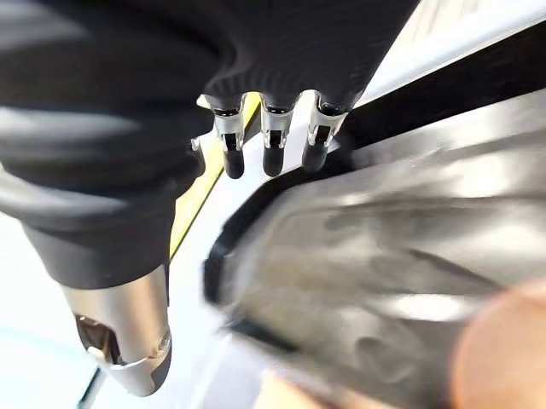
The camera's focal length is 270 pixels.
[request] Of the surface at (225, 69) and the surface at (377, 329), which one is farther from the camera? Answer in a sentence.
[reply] The surface at (377, 329) is farther.
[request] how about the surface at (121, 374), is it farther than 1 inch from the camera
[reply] Yep.
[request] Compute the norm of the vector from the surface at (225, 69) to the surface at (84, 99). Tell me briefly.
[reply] roughly 1.2 inches
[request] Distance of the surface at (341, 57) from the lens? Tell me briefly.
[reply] Approximately 2.8 inches.
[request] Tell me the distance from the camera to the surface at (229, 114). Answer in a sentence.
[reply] It's about 5.3 inches away.
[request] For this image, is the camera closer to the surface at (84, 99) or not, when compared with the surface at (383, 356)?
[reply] Yep.
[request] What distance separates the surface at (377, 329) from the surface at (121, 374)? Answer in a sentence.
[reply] They're about 4.9 inches apart.
